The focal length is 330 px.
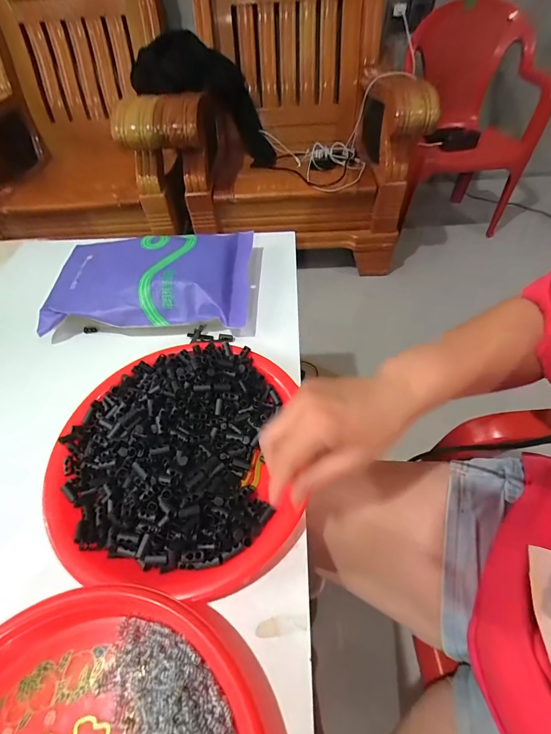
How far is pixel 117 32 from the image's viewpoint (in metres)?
1.110

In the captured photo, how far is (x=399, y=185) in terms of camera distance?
40.77 inches

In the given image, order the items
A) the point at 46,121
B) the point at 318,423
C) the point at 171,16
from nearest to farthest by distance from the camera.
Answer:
the point at 318,423
the point at 171,16
the point at 46,121

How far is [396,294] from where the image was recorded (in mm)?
1530

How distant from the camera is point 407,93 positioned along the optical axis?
2.747ft

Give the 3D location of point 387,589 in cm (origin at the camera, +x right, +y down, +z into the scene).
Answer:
(11.7, 23.4, 34.2)

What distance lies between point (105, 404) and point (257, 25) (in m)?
1.412

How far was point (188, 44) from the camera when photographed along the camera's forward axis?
1048 millimetres

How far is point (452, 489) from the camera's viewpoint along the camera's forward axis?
13.90 inches

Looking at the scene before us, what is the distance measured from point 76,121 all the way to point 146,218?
62.9cm

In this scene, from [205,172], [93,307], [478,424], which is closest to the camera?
[478,424]

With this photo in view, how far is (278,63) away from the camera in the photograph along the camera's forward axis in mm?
1189

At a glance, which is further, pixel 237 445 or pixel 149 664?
pixel 237 445

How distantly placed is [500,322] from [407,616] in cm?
31.8

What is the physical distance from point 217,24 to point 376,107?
0.591 metres

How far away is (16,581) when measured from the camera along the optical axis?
554mm

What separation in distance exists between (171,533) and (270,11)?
1.521m

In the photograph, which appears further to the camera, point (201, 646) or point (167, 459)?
point (167, 459)

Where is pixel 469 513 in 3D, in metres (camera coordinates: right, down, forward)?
(0.200, 0.151, 0.336)

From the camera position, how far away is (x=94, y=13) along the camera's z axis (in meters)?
1.075

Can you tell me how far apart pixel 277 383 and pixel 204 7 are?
53.57 inches

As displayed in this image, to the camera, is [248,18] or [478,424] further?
[248,18]

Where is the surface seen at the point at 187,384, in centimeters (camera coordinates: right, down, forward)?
(-9.4, 1.9, 35.2)
